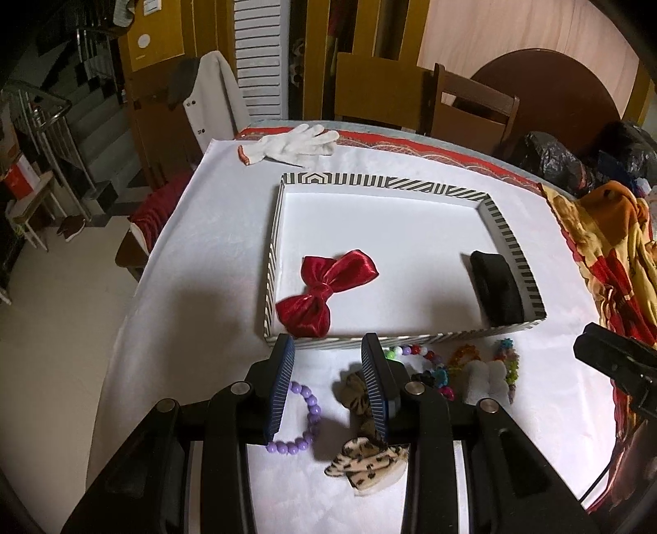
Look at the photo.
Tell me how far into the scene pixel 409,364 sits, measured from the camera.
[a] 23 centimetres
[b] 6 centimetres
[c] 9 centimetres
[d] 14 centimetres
a
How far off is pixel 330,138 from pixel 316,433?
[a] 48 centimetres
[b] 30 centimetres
a
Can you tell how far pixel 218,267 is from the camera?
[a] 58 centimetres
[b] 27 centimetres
b
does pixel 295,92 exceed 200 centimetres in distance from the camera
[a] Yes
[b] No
b
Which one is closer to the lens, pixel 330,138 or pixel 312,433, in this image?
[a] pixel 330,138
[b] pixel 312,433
b
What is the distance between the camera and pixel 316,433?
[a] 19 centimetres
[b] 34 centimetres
a
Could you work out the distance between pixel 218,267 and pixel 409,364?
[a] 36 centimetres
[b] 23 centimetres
b
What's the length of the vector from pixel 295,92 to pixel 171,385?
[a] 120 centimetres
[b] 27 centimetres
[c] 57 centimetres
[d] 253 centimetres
a
